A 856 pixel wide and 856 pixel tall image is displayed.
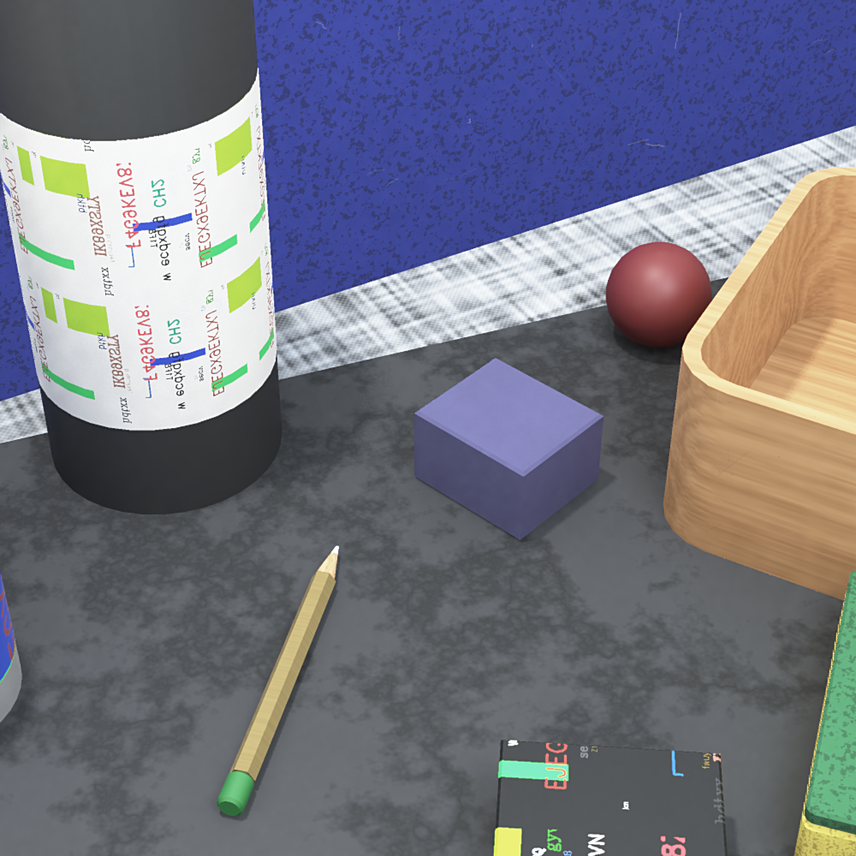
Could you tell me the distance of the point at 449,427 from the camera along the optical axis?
61.0 cm

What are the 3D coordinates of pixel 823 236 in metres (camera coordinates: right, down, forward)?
(0.159, -0.077, 0.686)

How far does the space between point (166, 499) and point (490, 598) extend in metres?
0.124

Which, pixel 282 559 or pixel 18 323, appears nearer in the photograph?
pixel 282 559

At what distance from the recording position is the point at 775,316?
0.676 m

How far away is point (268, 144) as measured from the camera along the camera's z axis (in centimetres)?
106.8

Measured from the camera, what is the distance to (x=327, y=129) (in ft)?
3.560

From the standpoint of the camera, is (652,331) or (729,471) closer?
(729,471)

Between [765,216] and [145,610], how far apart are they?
356 millimetres

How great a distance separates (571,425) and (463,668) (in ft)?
0.333

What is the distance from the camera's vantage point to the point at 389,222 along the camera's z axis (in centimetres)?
115.5

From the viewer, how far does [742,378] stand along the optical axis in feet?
2.161

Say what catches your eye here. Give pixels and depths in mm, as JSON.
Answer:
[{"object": "ball", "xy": [657, 294], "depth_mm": 672}]

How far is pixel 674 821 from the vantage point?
1.580 ft

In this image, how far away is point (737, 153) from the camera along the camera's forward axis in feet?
4.247

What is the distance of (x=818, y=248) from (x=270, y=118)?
1.523ft

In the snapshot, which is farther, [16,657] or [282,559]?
[282,559]

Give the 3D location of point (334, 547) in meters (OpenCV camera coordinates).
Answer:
(-0.033, 0.043, 0.609)
